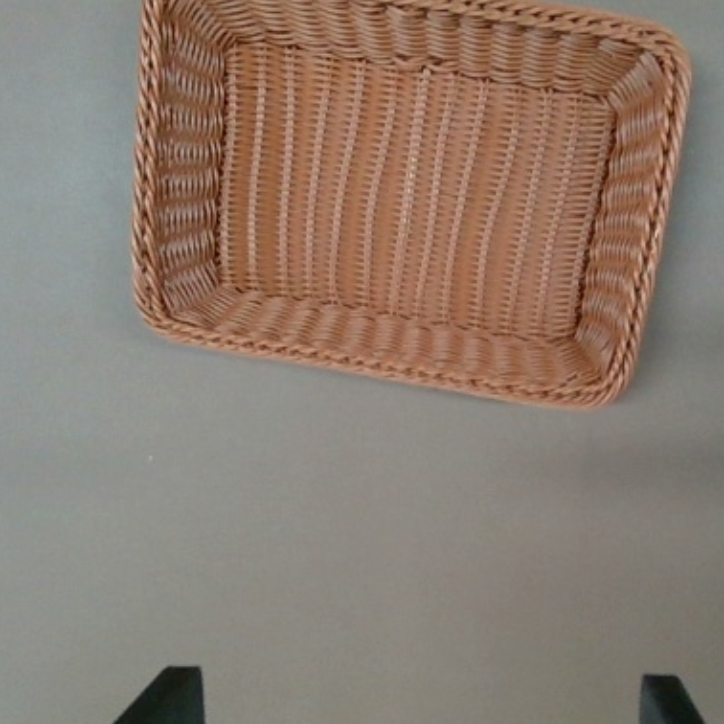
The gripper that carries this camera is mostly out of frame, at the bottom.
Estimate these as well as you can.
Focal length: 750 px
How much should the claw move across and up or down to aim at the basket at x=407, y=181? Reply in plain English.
3.5 cm to the left and 20.9 cm up in the gripper frame.

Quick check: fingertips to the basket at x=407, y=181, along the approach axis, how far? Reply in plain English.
I'd say 38.2 cm.

